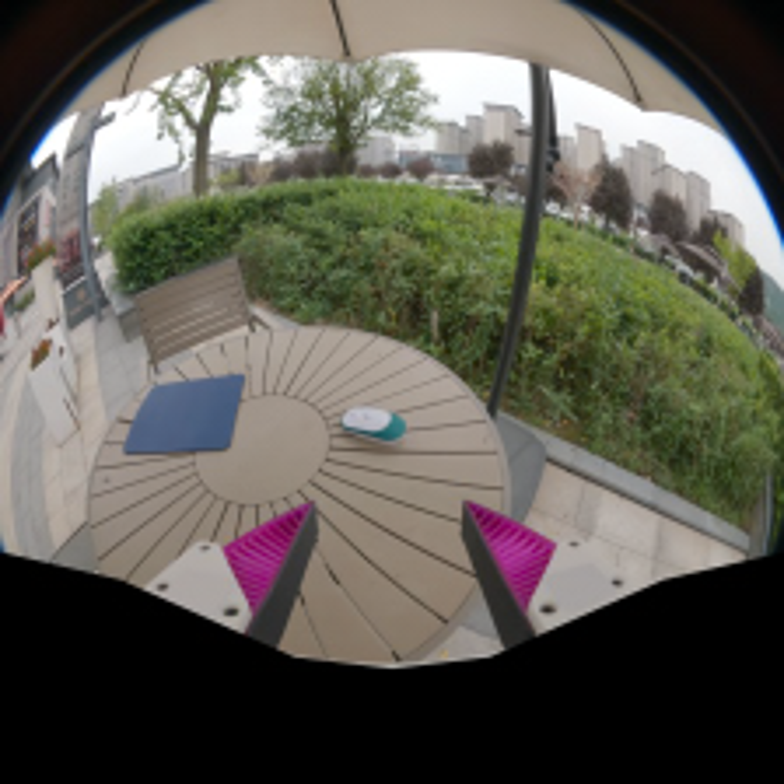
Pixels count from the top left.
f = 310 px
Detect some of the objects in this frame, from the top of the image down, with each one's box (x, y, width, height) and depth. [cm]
- brown wooden chair: [133, 256, 143, 115], 96.5 cm
- blue mouse pad: [126, 374, 119, 81], 49.0 cm
- white and teal mouse: [343, 406, 63, 38], 47.9 cm

